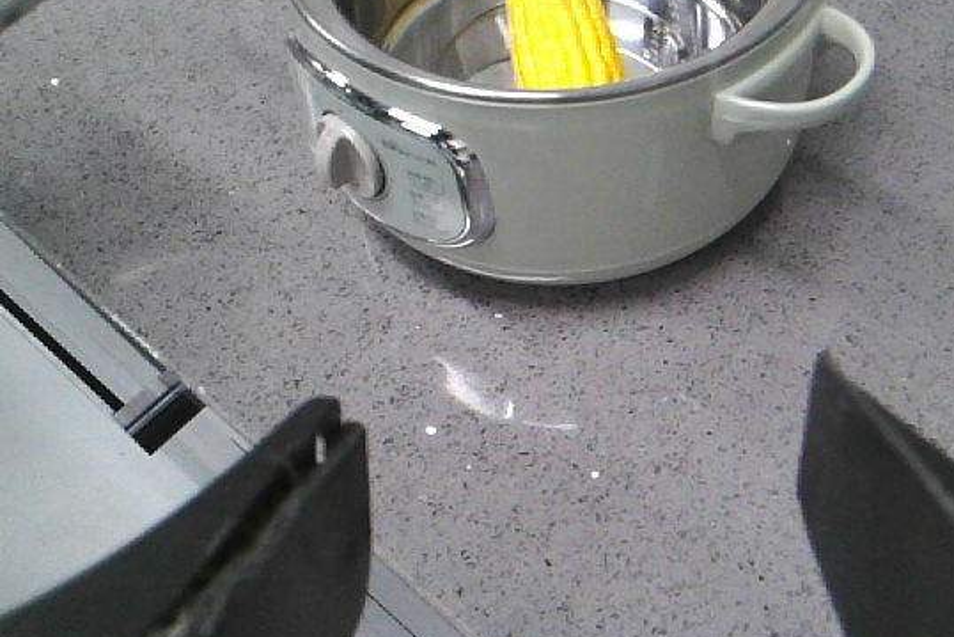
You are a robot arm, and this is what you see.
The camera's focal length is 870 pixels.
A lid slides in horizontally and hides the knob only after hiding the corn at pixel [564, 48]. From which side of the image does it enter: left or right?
right
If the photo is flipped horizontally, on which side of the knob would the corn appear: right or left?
left
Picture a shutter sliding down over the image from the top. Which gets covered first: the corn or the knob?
the corn
